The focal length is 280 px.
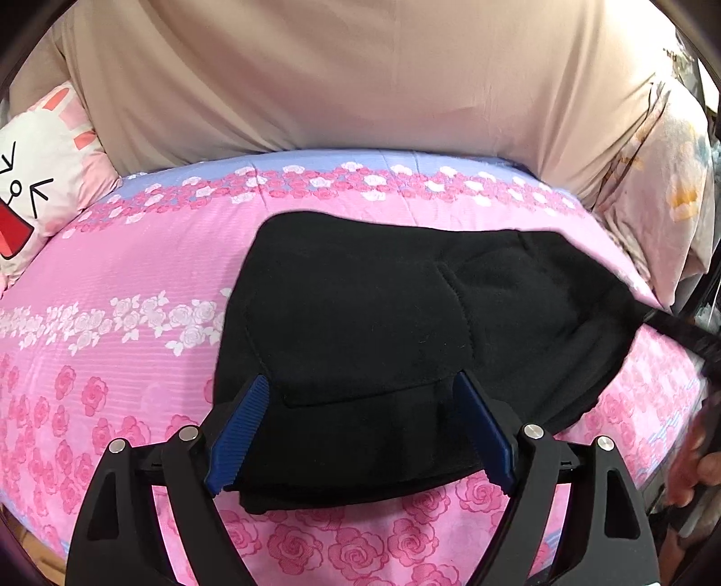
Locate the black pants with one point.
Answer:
(383, 325)

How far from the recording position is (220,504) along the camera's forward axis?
0.139 metres

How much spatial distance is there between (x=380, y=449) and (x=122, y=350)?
265 millimetres

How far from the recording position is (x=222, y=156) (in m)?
0.517

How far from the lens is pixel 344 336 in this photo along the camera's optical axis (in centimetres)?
17.0

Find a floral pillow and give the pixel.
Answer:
[667,194]

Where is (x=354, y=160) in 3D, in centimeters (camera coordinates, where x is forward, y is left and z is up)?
(52.4, 1.4, 29.6)

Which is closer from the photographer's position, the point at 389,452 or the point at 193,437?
the point at 193,437

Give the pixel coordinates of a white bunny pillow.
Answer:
(36,171)

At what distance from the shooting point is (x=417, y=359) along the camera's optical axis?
0.163 meters

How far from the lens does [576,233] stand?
18.09 inches

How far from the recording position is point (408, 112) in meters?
0.459

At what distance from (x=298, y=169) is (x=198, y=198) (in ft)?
0.644

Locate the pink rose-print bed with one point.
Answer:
[113, 361]

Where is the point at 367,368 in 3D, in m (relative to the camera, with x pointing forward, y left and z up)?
(0.157, -0.004, -0.037)

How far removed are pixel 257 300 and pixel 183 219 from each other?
290 millimetres

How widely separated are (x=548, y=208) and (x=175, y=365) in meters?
0.729

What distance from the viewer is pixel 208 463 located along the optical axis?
0.060 m

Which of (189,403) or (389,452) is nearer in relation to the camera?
(389,452)

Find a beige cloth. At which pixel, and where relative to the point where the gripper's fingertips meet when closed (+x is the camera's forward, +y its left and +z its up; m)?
(361, 81), offset (0.250, 0.000, 0.427)

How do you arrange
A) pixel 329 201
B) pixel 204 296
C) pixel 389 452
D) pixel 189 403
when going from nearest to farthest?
pixel 389 452, pixel 189 403, pixel 204 296, pixel 329 201

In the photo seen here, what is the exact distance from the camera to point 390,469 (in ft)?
0.407
